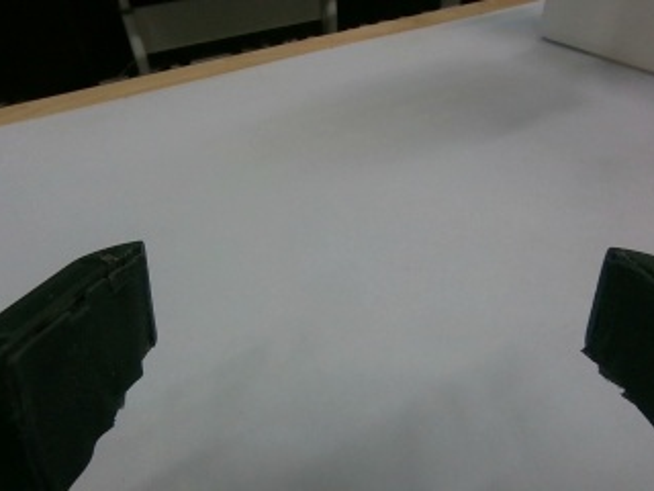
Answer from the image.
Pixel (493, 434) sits 15.1 cm from the camera.
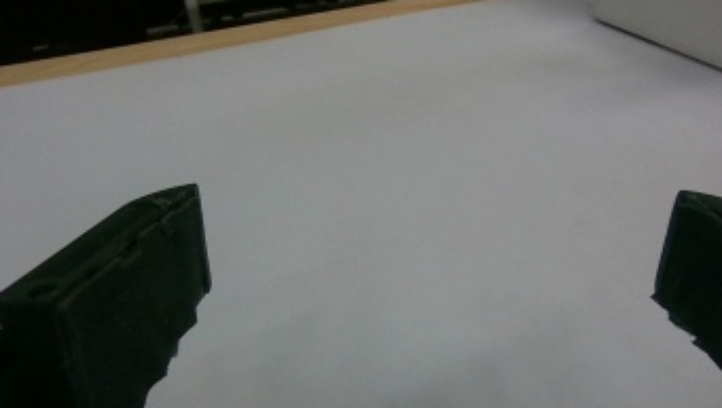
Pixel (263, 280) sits 20.9 cm from the camera.
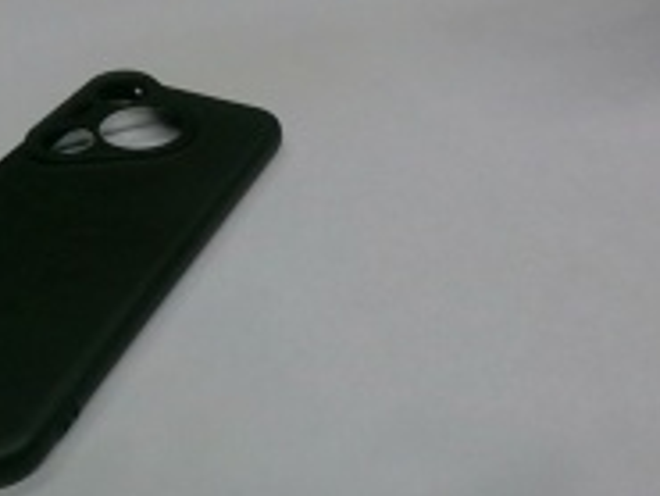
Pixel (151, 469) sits 17.4 cm from the camera.
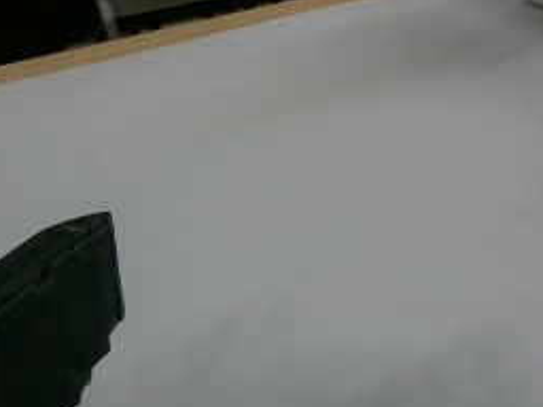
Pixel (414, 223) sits 21.5 cm from the camera.
